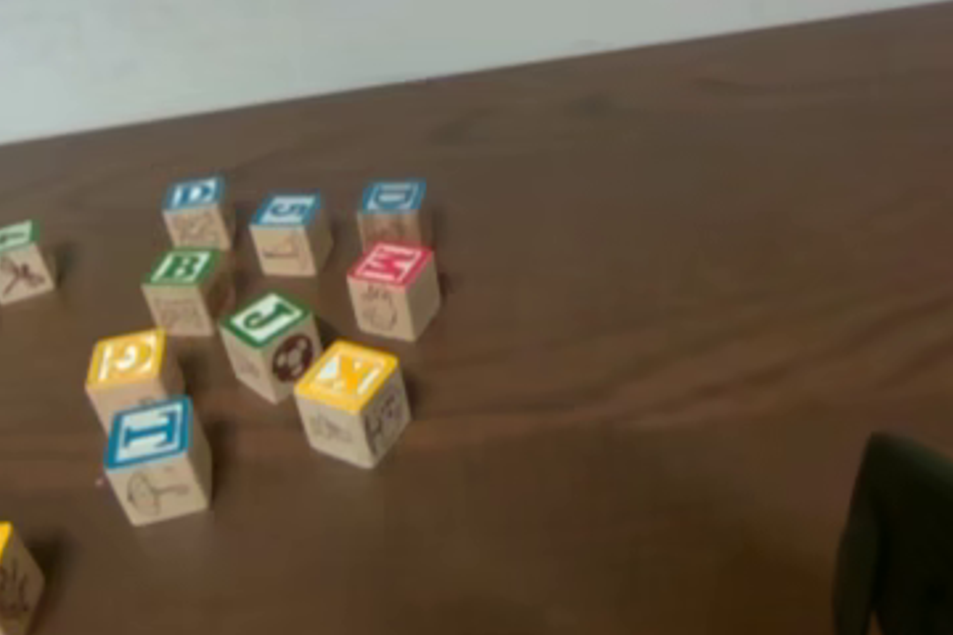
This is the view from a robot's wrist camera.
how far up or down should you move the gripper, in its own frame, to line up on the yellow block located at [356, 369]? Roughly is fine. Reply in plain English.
Shift 11 cm down.
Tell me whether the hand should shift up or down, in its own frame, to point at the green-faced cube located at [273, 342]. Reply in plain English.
Go down.
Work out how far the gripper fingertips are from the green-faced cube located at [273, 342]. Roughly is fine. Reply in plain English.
About 26 cm.
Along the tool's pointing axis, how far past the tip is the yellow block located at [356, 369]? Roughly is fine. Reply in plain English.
Around 20 cm forward.
